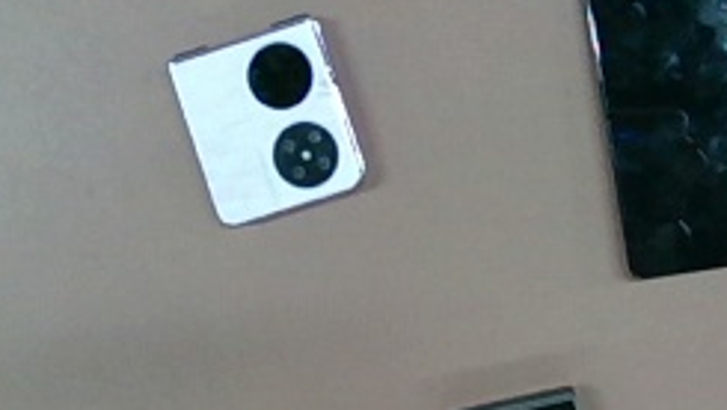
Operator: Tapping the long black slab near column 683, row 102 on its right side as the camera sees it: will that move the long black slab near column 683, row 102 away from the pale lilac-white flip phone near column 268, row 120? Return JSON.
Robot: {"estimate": "no"}
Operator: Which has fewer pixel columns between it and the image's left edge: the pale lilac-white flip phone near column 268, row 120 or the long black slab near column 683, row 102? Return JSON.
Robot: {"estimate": "the pale lilac-white flip phone"}
